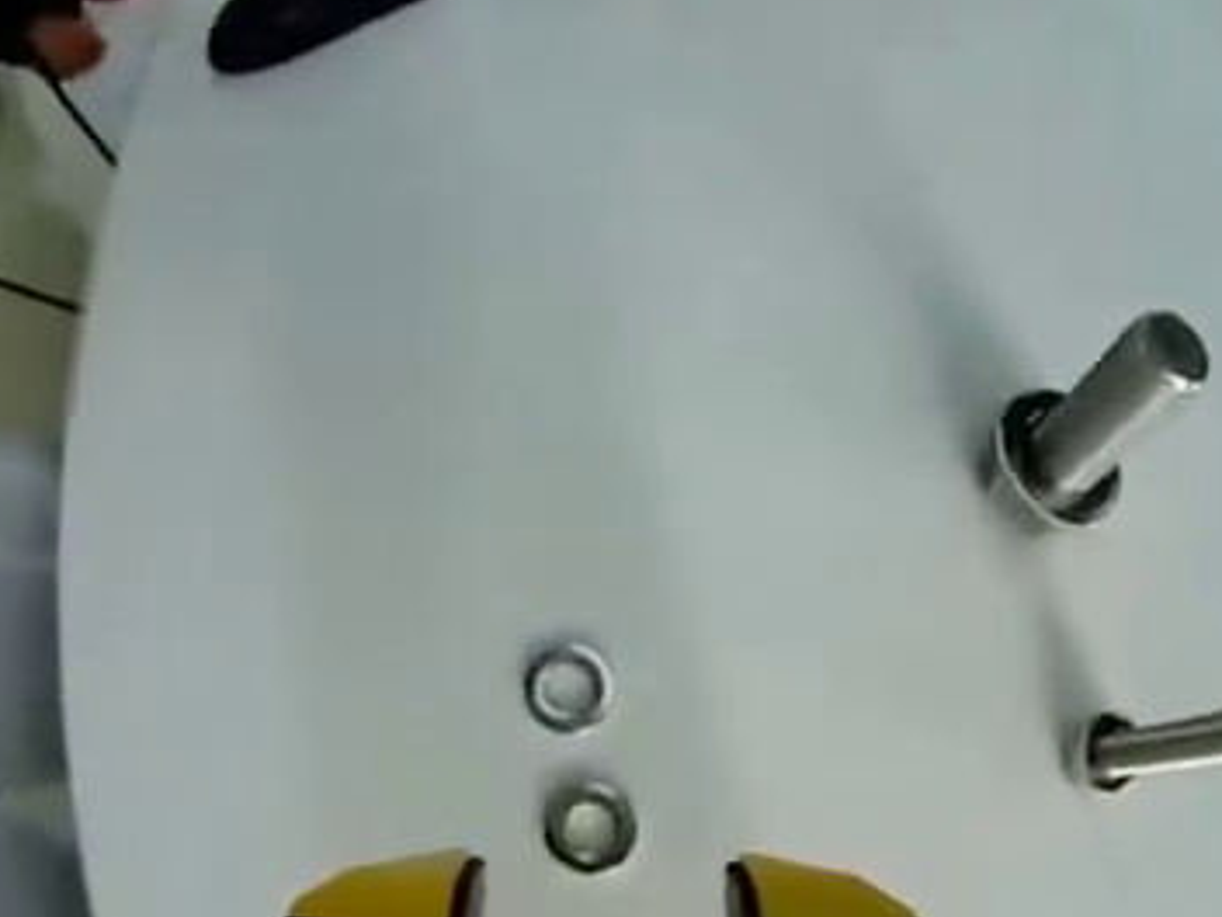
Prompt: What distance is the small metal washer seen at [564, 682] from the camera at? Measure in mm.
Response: It's 154mm away.

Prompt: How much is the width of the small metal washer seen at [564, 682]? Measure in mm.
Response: 18mm

